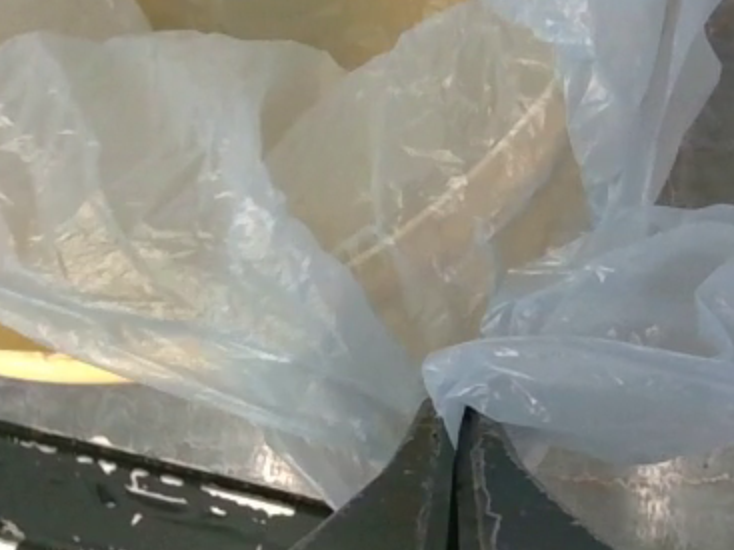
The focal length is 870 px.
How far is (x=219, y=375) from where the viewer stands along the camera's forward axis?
167 millimetres

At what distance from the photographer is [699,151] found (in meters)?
0.371

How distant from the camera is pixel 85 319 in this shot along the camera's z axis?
6.86 inches

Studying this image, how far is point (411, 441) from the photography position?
0.116 m

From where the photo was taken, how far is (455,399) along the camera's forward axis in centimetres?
13.3

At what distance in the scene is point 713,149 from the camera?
14.55 inches

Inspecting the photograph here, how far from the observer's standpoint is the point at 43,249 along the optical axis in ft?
0.586

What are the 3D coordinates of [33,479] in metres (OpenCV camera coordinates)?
(-0.159, 0.099, 0.432)

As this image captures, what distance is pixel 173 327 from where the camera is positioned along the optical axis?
171 millimetres

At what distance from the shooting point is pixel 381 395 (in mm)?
158

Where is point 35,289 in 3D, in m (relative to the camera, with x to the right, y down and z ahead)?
(-0.064, 0.003, 0.177)
